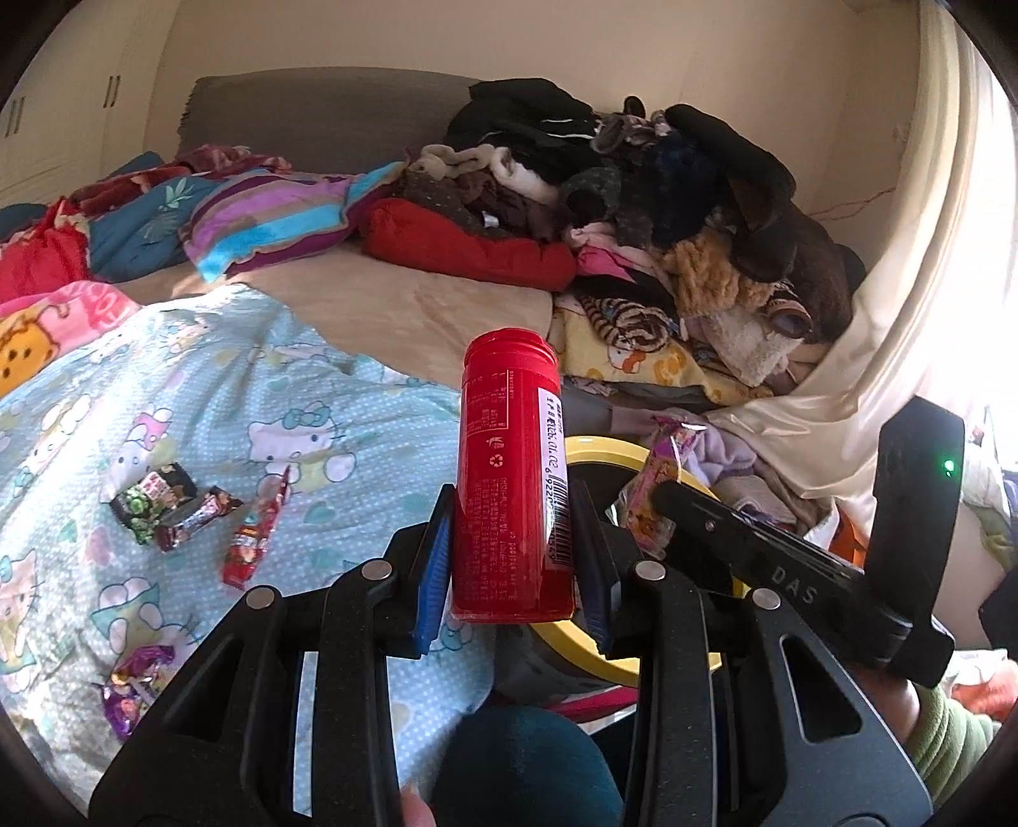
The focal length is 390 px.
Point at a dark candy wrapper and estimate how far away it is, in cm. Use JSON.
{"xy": [189, 521], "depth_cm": 20.8}
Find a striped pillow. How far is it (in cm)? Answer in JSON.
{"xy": [263, 219], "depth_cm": 57.5}
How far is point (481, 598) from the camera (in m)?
0.093
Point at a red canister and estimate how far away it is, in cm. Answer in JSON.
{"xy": [510, 544], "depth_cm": 9.7}
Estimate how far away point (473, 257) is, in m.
0.817
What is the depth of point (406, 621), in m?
0.067
